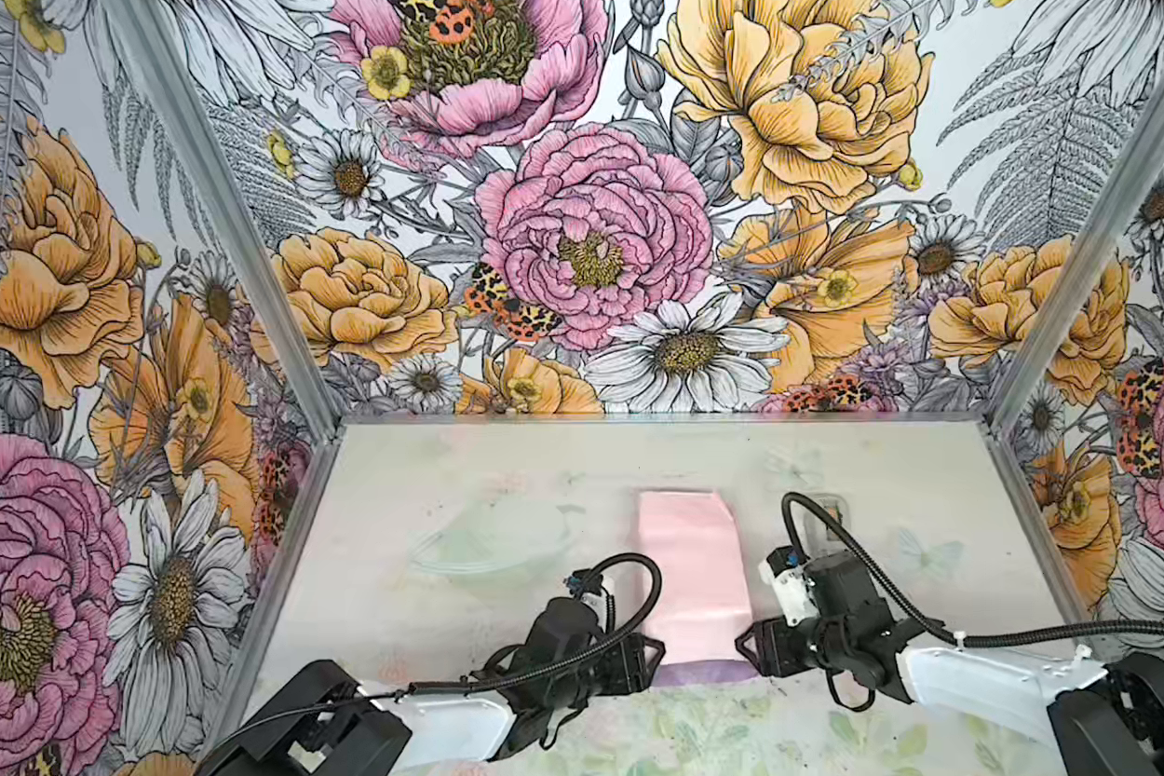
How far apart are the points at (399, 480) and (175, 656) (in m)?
0.41
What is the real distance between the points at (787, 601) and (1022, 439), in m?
0.67
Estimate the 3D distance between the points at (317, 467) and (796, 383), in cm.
86.0
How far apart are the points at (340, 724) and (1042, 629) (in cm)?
53.9
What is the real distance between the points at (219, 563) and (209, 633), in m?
0.10
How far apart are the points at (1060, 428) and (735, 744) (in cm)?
73.6
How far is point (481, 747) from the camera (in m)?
0.63
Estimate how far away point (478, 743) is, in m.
0.62
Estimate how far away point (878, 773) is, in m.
0.86
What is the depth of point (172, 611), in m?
0.86
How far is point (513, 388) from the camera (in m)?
1.25
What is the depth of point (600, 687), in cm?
80.0
